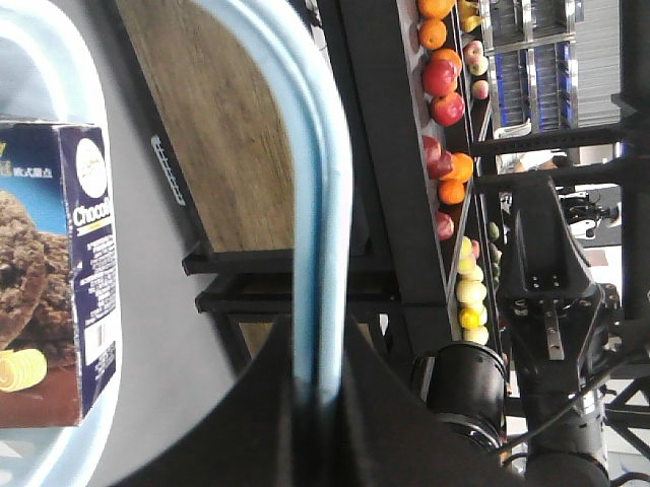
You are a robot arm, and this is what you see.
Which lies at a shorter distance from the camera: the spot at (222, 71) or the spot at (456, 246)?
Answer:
spot at (222, 71)
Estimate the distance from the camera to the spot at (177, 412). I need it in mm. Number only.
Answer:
1364
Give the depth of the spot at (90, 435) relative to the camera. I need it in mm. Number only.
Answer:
231
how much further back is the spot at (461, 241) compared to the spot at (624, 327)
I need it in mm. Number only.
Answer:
1099
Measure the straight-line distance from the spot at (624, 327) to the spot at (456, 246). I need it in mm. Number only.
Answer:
1005
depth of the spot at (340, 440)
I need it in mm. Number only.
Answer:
89
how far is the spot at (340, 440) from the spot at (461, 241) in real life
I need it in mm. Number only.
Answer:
1382
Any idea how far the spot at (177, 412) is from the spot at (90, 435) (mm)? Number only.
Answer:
1237
